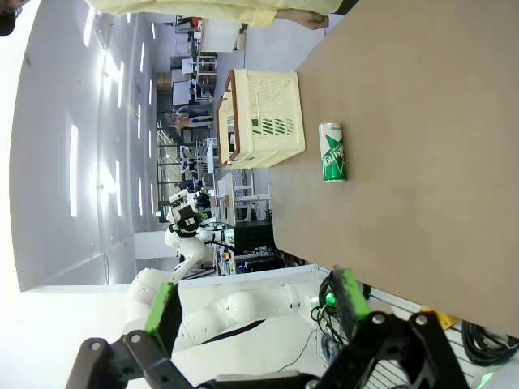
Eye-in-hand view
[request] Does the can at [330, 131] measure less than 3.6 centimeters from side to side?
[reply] no
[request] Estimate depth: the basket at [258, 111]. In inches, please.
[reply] around 31.2 inches
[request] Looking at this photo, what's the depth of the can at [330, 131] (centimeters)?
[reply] around 61.7 centimeters
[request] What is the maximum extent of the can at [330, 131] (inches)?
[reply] around 5.0 inches
